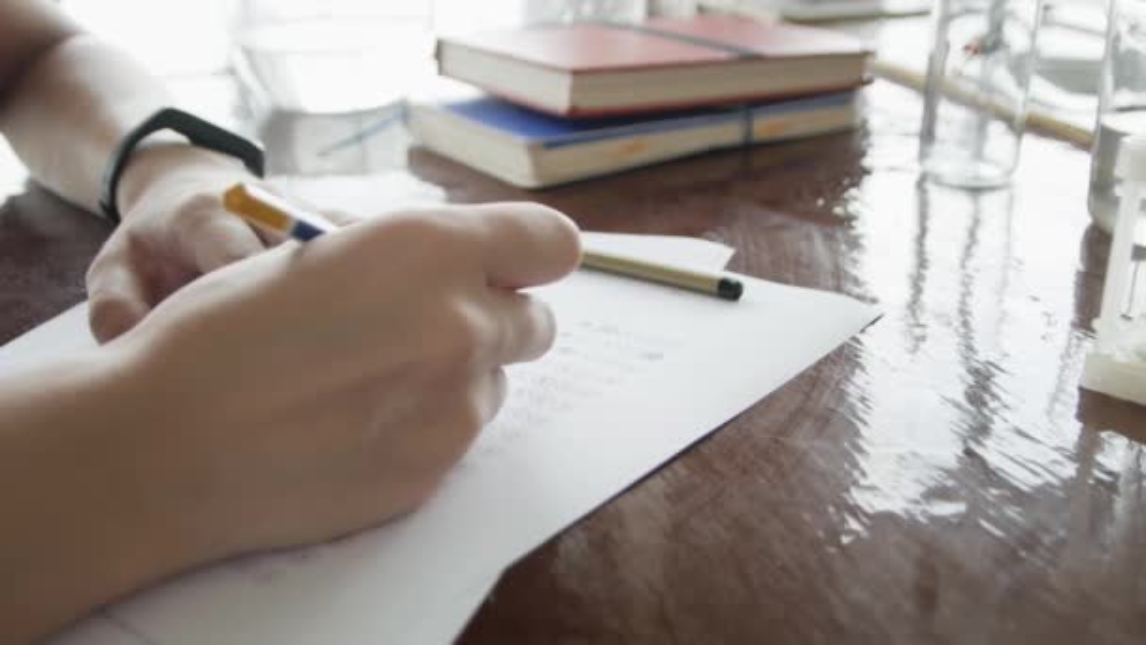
real length of the red book: 20.4 centimeters
camera-to-black watch distance: 67.3 centimeters
length estimate for the blue notebook: 20.3 centimeters
the stack of books max extent: 21.6 centimeters
